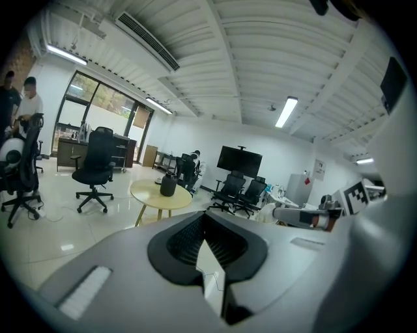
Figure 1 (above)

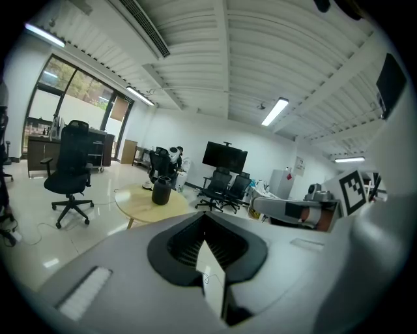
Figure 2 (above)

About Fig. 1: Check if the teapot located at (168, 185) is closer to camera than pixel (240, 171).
Yes.

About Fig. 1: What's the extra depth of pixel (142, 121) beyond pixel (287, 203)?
Approximately 197 cm.

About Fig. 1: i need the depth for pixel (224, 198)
Approximately 197 cm.

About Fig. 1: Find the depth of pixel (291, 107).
Approximately 132 cm.

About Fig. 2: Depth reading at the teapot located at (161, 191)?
Approximately 65 cm.

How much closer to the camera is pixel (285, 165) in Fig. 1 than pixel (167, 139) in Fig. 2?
100 cm.

